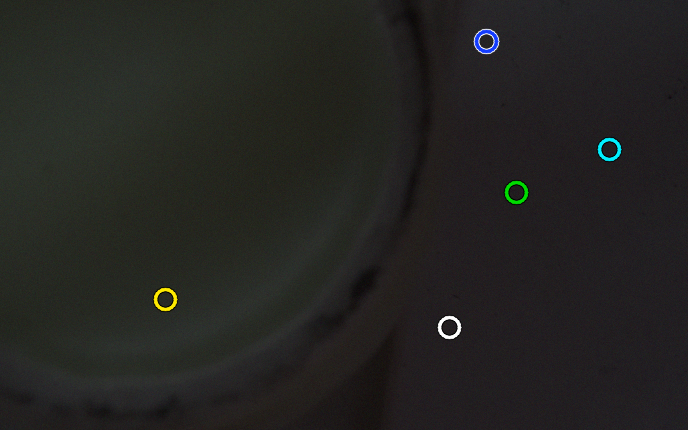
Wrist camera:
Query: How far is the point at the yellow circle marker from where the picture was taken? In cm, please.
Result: Estimated at 5.0 cm.
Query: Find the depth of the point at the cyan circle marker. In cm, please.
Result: Looks like 17.3 cm.
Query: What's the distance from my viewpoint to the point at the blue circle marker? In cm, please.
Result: 17.1 cm or so.
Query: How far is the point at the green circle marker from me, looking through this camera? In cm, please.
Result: Somewhere near 16.7 cm.
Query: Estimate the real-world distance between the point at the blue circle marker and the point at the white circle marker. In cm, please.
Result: About 7.9 cm, straight-line.
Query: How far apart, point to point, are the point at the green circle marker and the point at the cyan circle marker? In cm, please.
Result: I'd say 3.1 cm.
